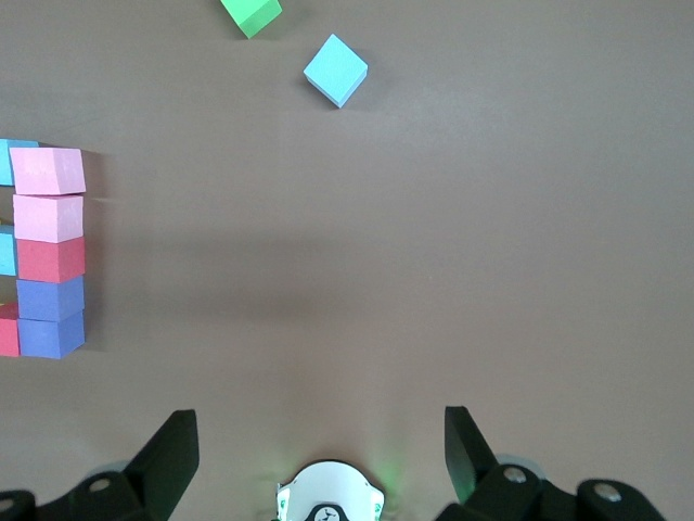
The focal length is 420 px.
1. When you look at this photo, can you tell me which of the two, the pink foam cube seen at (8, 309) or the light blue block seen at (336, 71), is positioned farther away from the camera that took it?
The pink foam cube is more distant.
